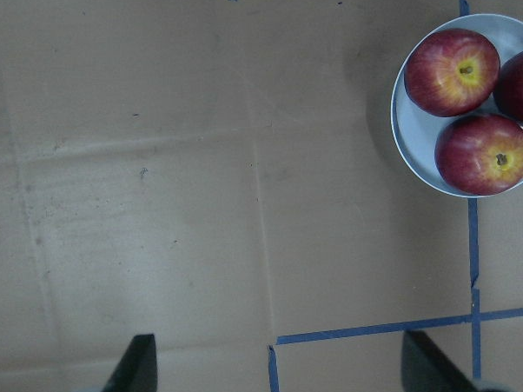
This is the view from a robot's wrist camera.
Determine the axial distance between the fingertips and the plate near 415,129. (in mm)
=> About 272 millimetres.
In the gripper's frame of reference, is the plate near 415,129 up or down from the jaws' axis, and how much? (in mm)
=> Up: 102 millimetres.
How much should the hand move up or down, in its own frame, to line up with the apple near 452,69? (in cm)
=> Up: 15 centimetres.
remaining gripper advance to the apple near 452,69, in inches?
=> About 8 inches.
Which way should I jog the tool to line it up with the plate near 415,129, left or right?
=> Right.
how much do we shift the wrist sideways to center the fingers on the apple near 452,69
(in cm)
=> Right: 16 centimetres.
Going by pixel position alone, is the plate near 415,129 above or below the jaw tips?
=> Above.
